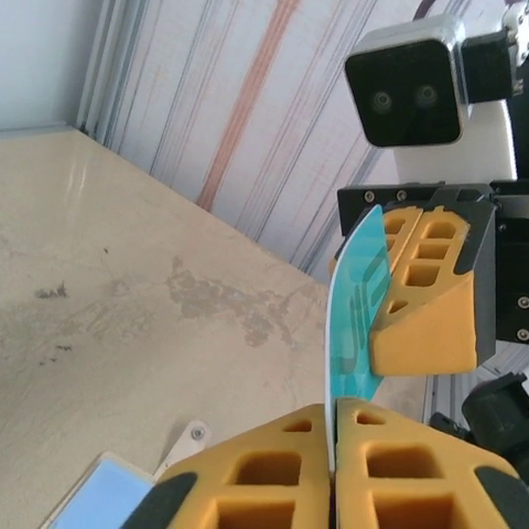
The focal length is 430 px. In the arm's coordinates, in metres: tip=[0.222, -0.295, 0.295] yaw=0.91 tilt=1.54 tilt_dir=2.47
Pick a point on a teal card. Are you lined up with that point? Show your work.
Teal card: at (349, 314)
Where the gripper would land if it went straight down: (331, 418)
Error right in the image ≈ -0.001 m
Error up in the image ≈ 0.023 m
Image right, in the arm's axes = (cos(yaw), sin(yaw)) = (cos(0.91), sin(0.91)) = (0.614, 0.790)
Image up, in the arm's axes = (-sin(yaw), cos(yaw)) = (-0.790, 0.614)
Move = error right · image right + error up · image up = -0.001 · (0.614, 0.790) + 0.023 · (-0.790, 0.614) = (-0.019, 0.013) m
New position = tip + move = (0.222, -0.295) + (-0.019, 0.013) = (0.203, -0.282) m
Distance to move = √((-0.019)² + 0.013²) = 0.023 m
Lined up (within 0.02 m)? 0.023 ≥ 0.02, so no
